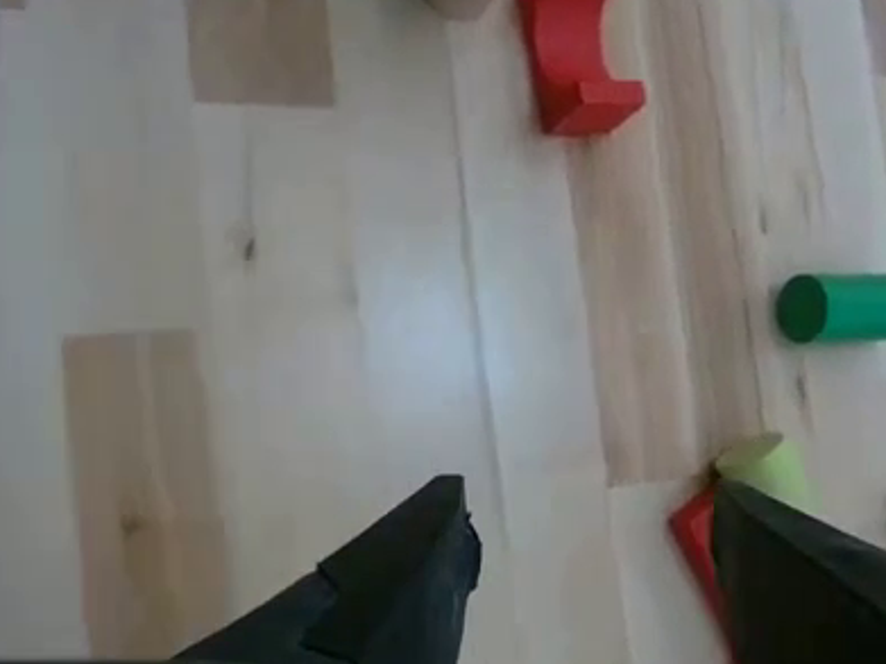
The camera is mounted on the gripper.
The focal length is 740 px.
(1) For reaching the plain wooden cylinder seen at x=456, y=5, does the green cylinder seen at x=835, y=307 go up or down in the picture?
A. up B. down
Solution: A
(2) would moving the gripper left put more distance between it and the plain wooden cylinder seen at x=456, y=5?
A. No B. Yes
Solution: A
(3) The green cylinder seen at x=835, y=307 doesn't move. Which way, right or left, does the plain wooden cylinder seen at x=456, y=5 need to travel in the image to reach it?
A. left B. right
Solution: B
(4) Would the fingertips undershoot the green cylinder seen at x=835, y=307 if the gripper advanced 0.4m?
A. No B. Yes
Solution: A
